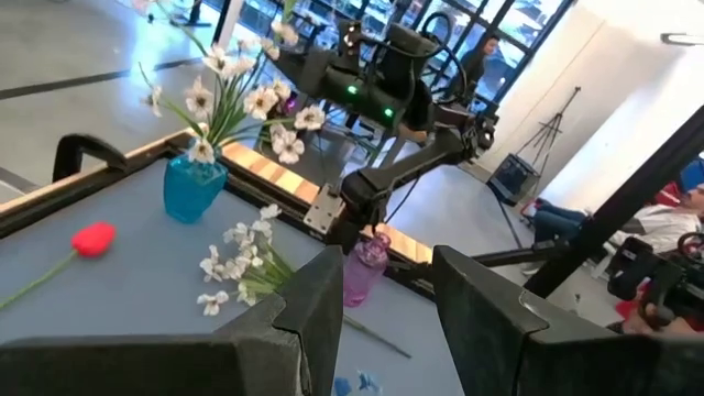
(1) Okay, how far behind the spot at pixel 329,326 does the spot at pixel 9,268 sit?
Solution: Approx. 297 millimeters
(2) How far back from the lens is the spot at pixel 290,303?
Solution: Approx. 69 millimeters
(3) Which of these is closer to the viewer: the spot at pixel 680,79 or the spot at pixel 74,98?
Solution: The spot at pixel 74,98
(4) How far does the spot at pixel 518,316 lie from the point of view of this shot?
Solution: Approx. 64 millimeters
